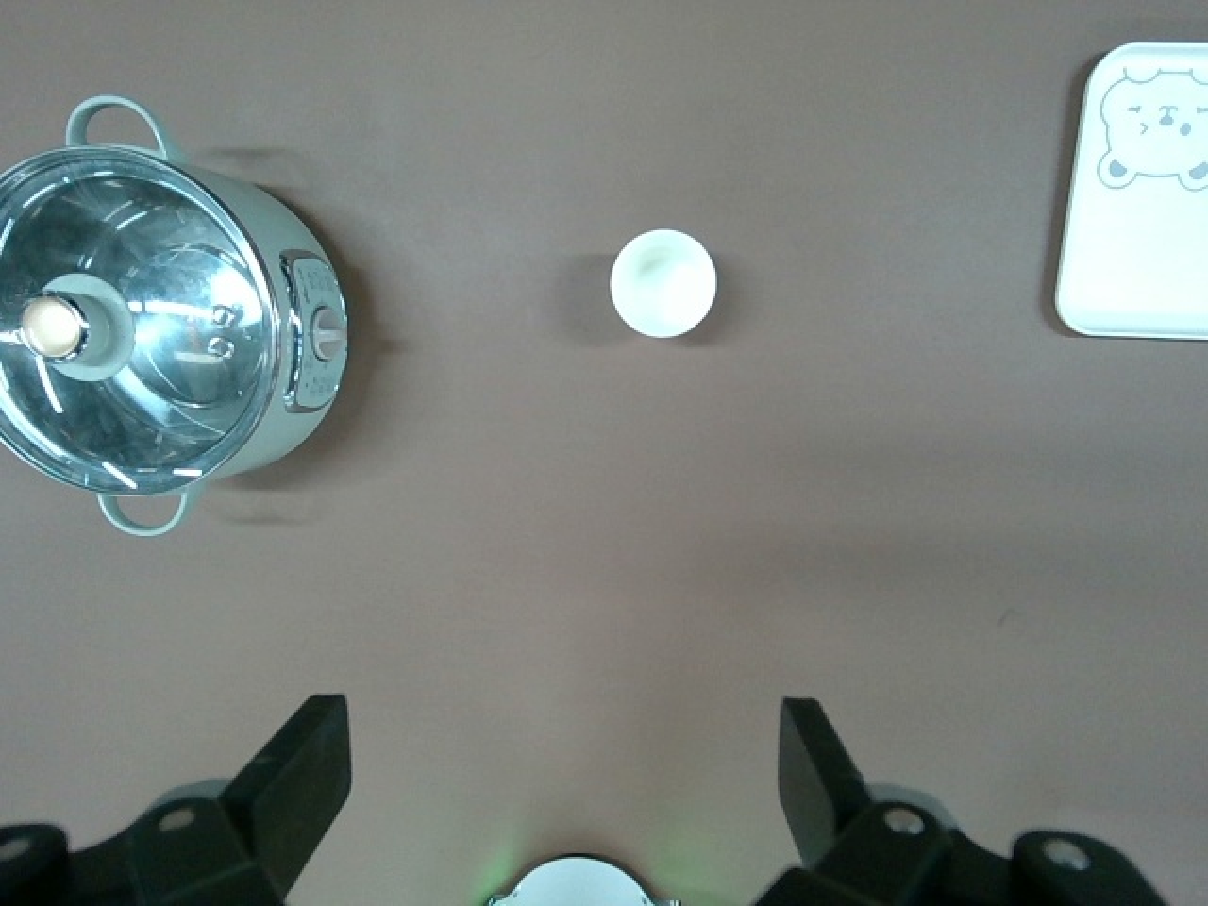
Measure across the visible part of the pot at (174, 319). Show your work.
Real size ≈ 25.8 cm
Edge pixels: (39, 468), (243, 183)
Size in pixels = sqrt((243 - 39)^2 + (468 - 183)^2) = 350 px
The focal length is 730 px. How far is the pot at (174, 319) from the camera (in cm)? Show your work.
Depth = focal length * real size / size in pixels = 730 * 25.8 / 350 = 53.8 cm
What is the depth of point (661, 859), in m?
0.707
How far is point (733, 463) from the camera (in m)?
0.638
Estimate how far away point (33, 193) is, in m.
0.507
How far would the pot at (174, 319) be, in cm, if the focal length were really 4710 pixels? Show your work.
Depth = focal length * real size / size in pixels = 4710 * 25.8 / 350 = 347.2 cm
